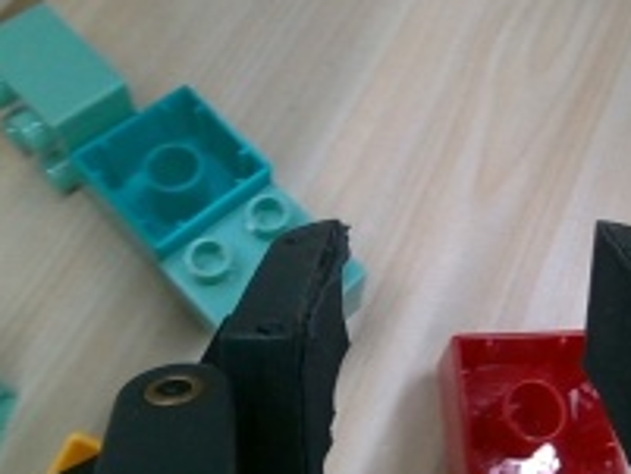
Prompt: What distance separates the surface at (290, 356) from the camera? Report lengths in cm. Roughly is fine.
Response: 8 cm.

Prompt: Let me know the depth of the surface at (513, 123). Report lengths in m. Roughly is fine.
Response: 0.19 m.

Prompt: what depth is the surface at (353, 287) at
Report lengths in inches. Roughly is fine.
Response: 6 in.

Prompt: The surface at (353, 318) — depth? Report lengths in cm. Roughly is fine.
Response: 16 cm.

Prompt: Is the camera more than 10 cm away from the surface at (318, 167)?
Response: Yep.

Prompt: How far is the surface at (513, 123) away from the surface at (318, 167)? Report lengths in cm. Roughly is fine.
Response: 6 cm.

